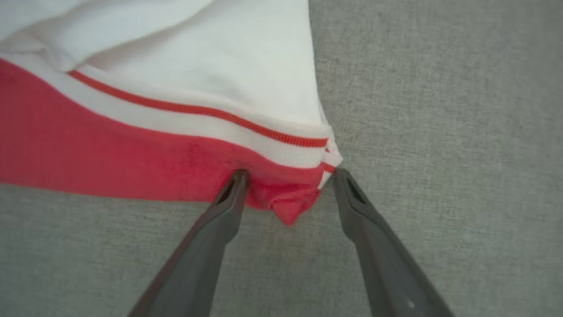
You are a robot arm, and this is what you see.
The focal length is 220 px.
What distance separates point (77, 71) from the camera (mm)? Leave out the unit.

92

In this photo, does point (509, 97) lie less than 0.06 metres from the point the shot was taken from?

no

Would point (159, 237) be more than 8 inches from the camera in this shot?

no

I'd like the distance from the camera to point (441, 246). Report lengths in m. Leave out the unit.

0.104

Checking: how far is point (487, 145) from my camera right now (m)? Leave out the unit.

0.109

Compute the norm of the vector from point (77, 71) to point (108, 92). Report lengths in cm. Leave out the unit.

1.7

